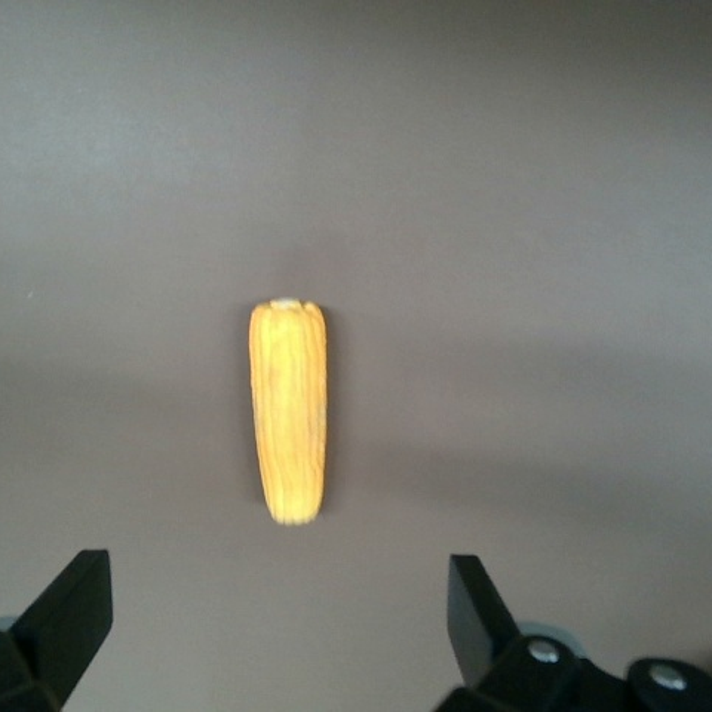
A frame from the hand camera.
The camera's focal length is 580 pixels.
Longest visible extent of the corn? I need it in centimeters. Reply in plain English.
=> Taking its longest dimension, the corn measures about 15.6 cm.
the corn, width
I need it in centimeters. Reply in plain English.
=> From the image, the width of the corn is estimated at 4.7 cm.
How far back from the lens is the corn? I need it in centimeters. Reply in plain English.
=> The camera is separated from the corn by 36.4 cm.
